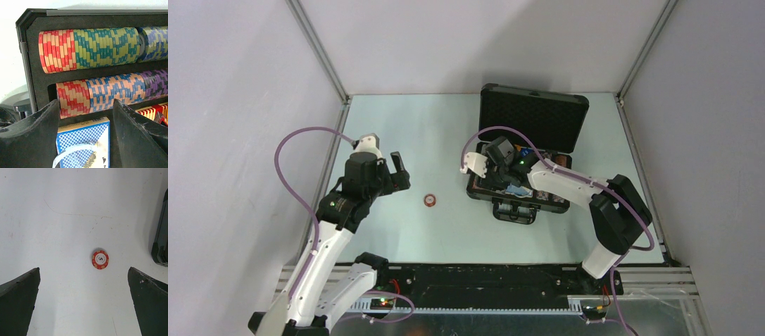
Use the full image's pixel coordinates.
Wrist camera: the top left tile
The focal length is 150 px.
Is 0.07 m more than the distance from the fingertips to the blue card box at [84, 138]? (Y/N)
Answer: Y.
